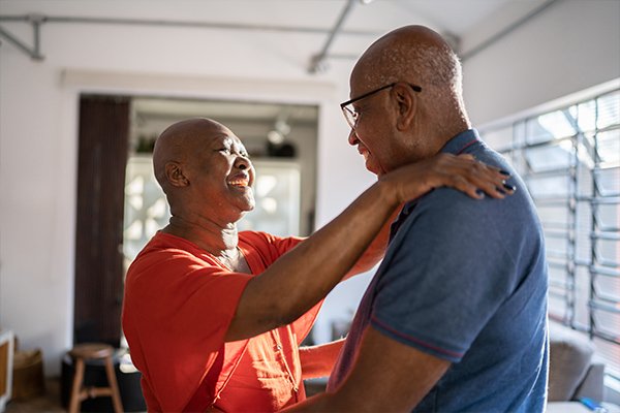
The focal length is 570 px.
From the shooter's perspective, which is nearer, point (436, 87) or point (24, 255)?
point (436, 87)

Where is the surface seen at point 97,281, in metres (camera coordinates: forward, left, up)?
(5.57, 2.09, -0.74)

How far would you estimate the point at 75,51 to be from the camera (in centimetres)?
539

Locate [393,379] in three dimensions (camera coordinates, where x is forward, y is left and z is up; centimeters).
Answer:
(91, -13, -28)

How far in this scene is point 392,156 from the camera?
1.18 m

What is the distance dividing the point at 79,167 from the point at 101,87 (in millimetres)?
819

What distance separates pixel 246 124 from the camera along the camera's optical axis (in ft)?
33.9

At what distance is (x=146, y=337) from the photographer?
121cm

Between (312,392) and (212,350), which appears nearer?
(212,350)

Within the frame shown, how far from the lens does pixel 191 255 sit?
1331 mm

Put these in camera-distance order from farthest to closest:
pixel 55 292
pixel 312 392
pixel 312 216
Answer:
pixel 312 216, pixel 55 292, pixel 312 392

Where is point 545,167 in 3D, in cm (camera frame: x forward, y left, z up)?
(441, -183, 30)

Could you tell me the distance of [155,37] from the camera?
5.46 m

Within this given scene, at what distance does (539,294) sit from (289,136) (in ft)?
31.5

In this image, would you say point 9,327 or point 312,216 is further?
point 312,216

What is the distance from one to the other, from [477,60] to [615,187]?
207 cm

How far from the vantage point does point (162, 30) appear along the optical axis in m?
5.46

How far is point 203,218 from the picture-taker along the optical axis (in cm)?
156

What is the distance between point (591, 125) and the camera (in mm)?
3738

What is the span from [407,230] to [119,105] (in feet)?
17.1

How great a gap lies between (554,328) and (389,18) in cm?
354

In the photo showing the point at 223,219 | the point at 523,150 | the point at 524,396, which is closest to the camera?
the point at 524,396

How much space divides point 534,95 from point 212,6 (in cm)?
317
